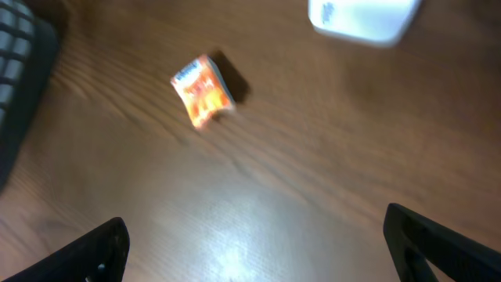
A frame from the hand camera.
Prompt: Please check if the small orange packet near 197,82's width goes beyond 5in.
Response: No.

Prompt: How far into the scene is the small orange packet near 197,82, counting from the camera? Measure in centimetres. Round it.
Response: 28

